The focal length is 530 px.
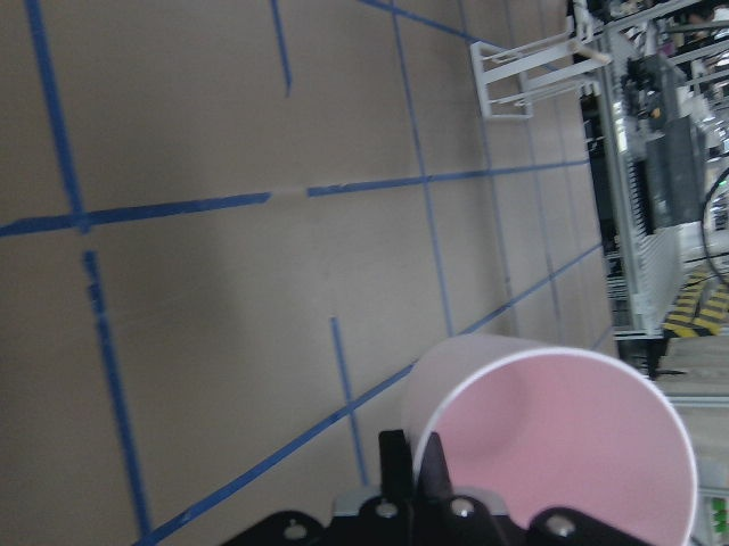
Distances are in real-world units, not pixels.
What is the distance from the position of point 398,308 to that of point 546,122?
79.7 cm

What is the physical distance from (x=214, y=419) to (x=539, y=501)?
31.8 cm

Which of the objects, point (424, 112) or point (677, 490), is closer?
point (677, 490)

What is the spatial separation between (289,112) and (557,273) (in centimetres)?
84.5

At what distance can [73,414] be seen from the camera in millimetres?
355

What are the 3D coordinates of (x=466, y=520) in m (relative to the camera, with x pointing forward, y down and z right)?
(0.109, 0.051, 0.020)

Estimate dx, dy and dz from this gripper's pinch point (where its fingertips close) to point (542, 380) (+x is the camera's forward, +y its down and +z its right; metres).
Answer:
(0.037, -0.018, 0.053)

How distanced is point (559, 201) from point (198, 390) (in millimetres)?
1070

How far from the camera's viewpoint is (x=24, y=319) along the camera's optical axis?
338 mm

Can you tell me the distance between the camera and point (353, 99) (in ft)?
2.128

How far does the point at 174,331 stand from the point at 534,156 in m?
0.954

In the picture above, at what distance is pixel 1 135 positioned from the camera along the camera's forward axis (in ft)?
1.113

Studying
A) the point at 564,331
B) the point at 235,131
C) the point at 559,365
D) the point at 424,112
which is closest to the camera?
the point at 559,365

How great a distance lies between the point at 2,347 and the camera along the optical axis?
32.7 cm

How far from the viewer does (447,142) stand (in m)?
0.836

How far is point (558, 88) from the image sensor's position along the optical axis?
109.0cm

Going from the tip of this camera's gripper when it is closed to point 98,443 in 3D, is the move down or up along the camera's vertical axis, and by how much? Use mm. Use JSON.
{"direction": "down", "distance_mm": 59}

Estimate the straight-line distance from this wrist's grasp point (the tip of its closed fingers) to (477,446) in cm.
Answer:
6.1

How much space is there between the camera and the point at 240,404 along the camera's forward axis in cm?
46.5

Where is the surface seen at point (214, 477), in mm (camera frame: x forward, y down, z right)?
(436, 167, -126)

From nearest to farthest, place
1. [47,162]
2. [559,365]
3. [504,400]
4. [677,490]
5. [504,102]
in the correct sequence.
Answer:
[677,490] < [559,365] < [504,400] < [47,162] < [504,102]

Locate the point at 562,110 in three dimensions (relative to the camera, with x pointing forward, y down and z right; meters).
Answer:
(1.362, -0.424, 0.501)

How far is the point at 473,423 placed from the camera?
212 millimetres

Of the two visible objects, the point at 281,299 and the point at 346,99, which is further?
the point at 346,99

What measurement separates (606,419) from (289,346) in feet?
1.246

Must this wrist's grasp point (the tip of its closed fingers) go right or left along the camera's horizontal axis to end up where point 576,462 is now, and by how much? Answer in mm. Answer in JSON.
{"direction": "right", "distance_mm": 60}

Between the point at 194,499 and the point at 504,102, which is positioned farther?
the point at 504,102
